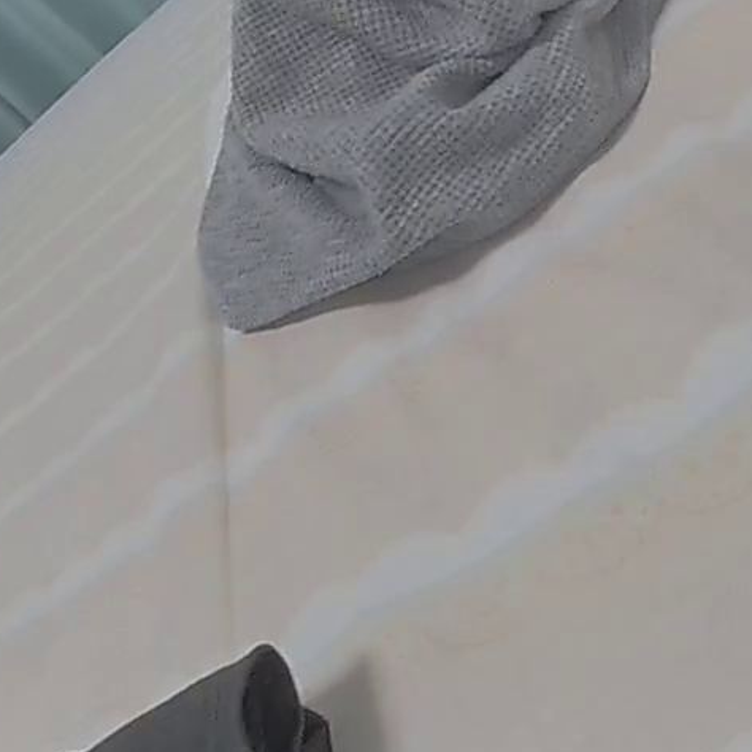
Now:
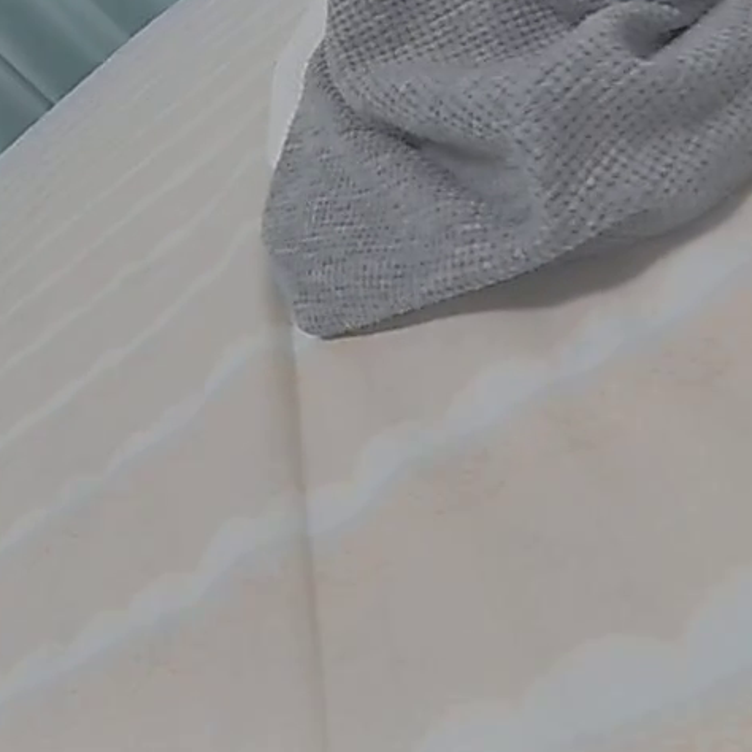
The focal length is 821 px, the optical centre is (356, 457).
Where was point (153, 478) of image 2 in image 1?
[115, 451]
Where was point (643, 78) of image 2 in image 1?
[451, 123]
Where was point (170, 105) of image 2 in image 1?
[135, 127]
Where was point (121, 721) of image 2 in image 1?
[89, 636]
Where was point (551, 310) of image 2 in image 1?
[403, 301]
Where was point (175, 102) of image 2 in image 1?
[139, 124]
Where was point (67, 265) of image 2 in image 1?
[46, 278]
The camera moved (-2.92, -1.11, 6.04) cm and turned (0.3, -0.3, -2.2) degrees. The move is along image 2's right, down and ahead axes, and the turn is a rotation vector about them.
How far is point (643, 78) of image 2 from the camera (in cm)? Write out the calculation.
Same point in image 1: (451, 123)
Lens distortion: too large to triangulate
Estimated depth ≈ 15.8 cm
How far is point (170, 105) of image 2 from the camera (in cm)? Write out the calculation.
Same point in image 1: (135, 127)
Lens distortion: too large to triangulate
Estimated depth ≈ 59.9 cm
